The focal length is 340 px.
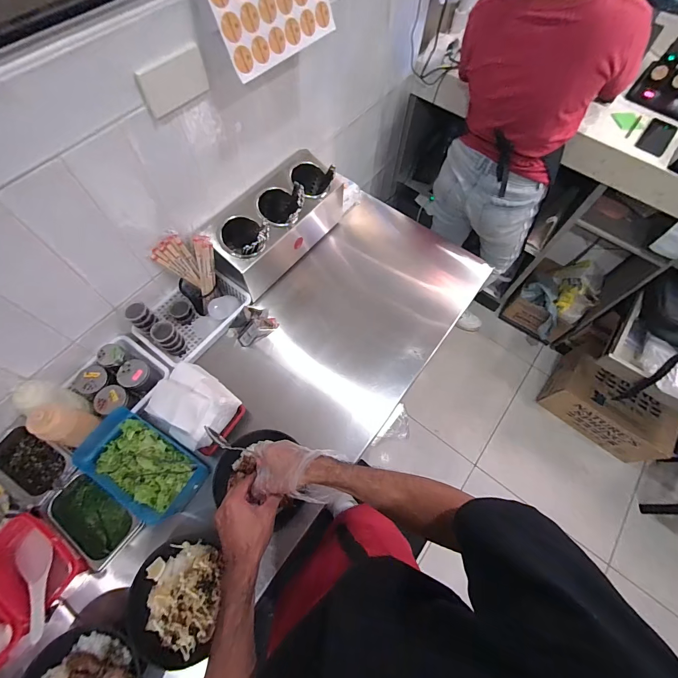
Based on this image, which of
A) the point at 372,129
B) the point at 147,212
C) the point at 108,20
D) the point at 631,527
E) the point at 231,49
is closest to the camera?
the point at 108,20

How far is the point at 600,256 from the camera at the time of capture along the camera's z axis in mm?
1563

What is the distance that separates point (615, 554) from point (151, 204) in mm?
2116

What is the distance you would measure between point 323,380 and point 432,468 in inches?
38.92

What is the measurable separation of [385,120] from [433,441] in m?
1.340

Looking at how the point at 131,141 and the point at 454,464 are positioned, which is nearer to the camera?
the point at 131,141

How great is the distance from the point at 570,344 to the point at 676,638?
4.024 feet

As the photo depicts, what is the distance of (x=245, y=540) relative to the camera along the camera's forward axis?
504 mm

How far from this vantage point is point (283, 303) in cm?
95.3

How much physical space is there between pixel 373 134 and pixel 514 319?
44.95 inches

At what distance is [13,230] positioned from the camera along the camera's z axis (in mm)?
519

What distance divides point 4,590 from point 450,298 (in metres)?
1.455

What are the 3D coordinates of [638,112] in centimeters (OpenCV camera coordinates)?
(93.9, -71.2, 106.8)

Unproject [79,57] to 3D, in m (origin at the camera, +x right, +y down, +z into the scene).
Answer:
(-0.347, -0.376, 0.455)

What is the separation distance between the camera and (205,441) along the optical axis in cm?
70.1

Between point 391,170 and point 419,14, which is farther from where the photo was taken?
point 391,170

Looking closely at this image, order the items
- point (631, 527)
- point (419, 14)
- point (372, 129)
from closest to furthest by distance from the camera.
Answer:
point (419, 14)
point (372, 129)
point (631, 527)

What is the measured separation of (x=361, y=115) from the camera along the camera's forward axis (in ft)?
3.567

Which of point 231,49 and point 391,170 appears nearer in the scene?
point 231,49

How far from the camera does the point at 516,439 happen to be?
1.603 meters

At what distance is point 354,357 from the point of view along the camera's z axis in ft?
2.915

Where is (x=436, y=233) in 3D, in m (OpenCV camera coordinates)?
(0.391, -0.421, 1.362)

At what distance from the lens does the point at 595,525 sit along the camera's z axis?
4.965 ft
